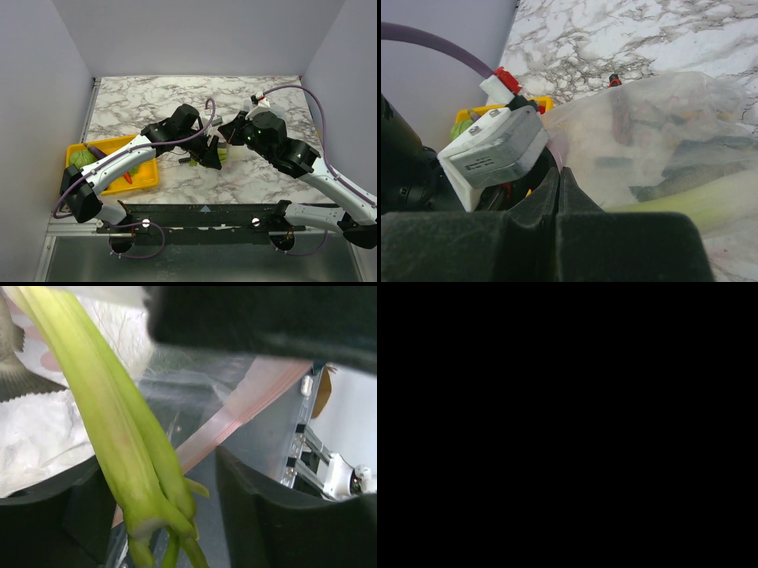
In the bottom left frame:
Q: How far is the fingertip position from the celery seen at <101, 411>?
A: 0.064 metres.
